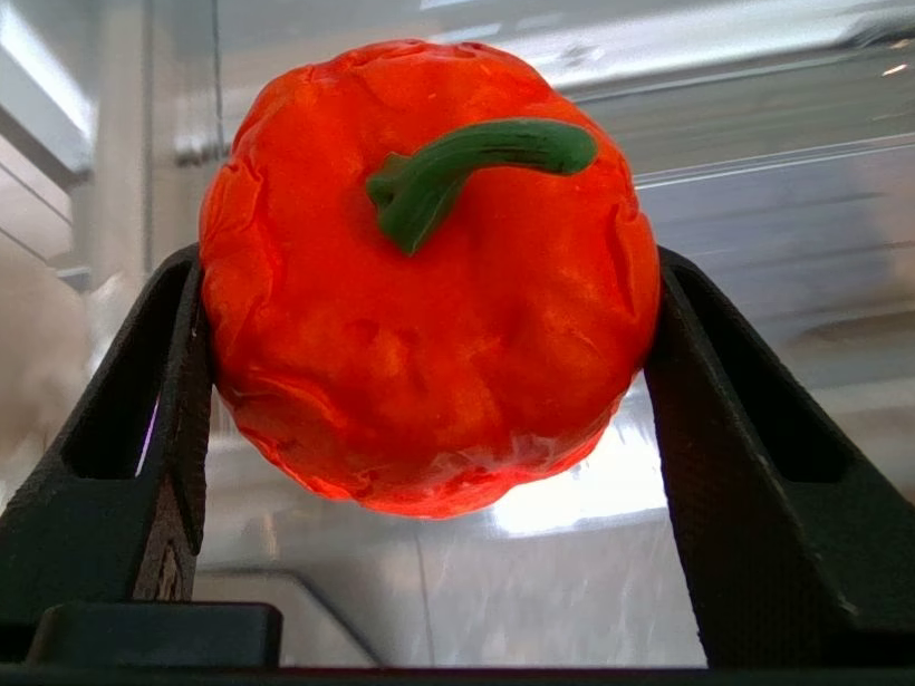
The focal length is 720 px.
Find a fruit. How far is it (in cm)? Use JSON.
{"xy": [422, 329], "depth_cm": 9.3}
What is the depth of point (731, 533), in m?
0.083
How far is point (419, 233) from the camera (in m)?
0.093
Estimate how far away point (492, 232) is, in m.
0.095
